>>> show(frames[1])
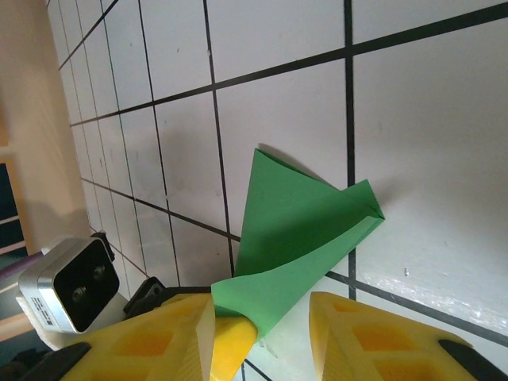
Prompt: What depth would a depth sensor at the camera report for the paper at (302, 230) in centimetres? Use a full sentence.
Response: Along the camera's viewing axis, the paper at (302, 230) is 16.2 cm out.

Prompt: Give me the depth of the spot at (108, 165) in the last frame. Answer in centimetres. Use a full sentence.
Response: The spot at (108, 165) in the last frame sits 43.4 cm from the camera.

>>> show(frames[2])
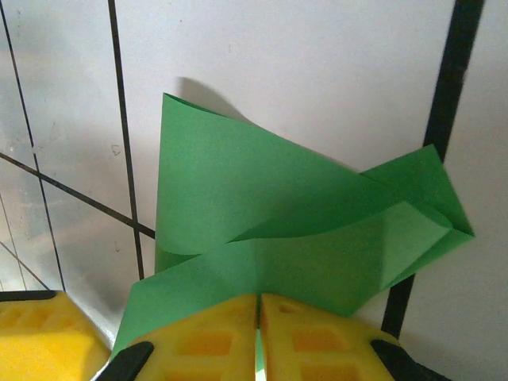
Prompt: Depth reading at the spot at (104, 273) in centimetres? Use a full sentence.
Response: Along the camera's viewing axis, the spot at (104, 273) is 16.4 cm out.

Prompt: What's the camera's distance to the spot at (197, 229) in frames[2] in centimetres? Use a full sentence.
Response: The camera is separated from the spot at (197, 229) in frames[2] by 9.7 cm.

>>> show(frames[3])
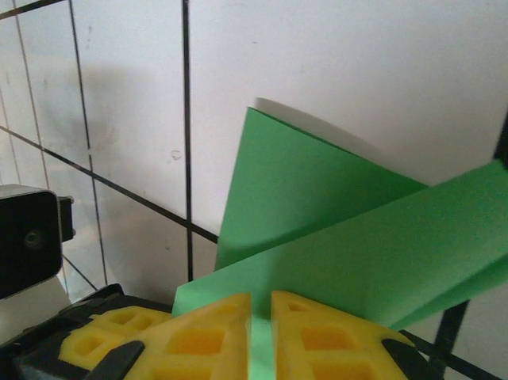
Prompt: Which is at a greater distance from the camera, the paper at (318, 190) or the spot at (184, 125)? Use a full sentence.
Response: Of the paper at (318, 190) and the spot at (184, 125), the one farther from the camera is the spot at (184, 125).

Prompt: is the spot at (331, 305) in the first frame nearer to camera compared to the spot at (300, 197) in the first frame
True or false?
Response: true

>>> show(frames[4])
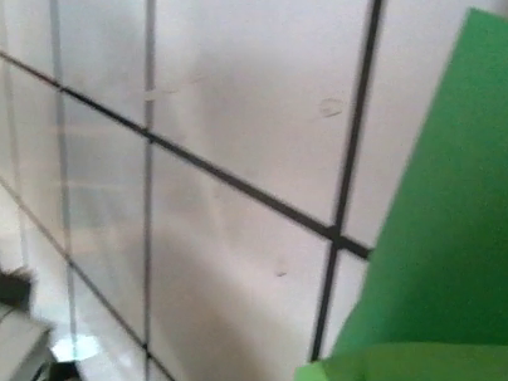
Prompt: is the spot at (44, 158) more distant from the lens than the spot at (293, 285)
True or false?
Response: true

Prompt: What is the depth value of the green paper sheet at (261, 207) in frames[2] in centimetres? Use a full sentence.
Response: Measured from the camera, the green paper sheet at (261, 207) in frames[2] is 8.1 cm away.

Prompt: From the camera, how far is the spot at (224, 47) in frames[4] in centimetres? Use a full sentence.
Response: Along the camera's viewing axis, the spot at (224, 47) in frames[4] is 14.8 cm out.

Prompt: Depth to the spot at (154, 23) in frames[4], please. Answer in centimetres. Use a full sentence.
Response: Relative to the camera, the spot at (154, 23) in frames[4] sits at a depth of 17.9 cm.

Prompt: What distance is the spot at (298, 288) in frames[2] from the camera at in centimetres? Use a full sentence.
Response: The picture puts the spot at (298, 288) in frames[2] at a depth of 7.9 cm.

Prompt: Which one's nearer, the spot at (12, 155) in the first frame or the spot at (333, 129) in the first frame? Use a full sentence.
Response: Between the spot at (12, 155) in the first frame and the spot at (333, 129) in the first frame, the one that comes first in depth is the spot at (333, 129) in the first frame.

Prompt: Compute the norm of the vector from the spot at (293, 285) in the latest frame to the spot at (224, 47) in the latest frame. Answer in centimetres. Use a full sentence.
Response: Measured point to point, the spot at (293, 285) in the latest frame and the spot at (224, 47) in the latest frame are 7.1 cm apart.

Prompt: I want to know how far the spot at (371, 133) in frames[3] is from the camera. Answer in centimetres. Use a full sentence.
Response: The spot at (371, 133) in frames[3] lies at roughly 7.6 cm from the camera.

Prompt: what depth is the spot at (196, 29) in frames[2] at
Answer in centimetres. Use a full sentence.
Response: Along the camera's viewing axis, the spot at (196, 29) in frames[2] is 8.1 cm out.

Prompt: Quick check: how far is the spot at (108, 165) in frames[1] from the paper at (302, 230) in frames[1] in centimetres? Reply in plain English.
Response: Straight-line distance, the spot at (108, 165) in frames[1] to the paper at (302, 230) in frames[1]: 35.9 cm.

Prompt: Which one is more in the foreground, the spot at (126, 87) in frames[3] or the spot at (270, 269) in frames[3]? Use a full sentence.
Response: Looking at the spot at (126, 87) in frames[3] and the spot at (270, 269) in frames[3], the camera sits closer to the spot at (270, 269) in frames[3].

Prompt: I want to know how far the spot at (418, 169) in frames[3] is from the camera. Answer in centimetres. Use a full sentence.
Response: Measured from the camera, the spot at (418, 169) in frames[3] is 7.1 cm away.

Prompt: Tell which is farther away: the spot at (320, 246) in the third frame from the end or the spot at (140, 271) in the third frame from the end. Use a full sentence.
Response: As for the spot at (320, 246) in the third frame from the end and the spot at (140, 271) in the third frame from the end, the farther away is the spot at (140, 271) in the third frame from the end.

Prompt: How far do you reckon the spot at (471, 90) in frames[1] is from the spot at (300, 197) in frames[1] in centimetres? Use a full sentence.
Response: The Euclidean distance from the spot at (471, 90) in frames[1] to the spot at (300, 197) in frames[1] measures 8.4 cm.

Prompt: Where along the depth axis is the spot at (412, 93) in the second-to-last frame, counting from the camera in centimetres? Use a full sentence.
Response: The camera is separated from the spot at (412, 93) in the second-to-last frame by 6.8 cm.

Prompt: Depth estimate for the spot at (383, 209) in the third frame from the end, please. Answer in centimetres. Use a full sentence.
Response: Along the camera's viewing axis, the spot at (383, 209) in the third frame from the end is 6.3 cm out.

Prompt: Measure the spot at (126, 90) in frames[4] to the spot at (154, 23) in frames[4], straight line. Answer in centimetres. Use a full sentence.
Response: The distance from the spot at (126, 90) in frames[4] to the spot at (154, 23) in frames[4] is 3.4 cm.

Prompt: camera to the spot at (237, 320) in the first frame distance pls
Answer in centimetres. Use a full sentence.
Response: The spot at (237, 320) in the first frame has a depth from the camera of 17.8 cm.

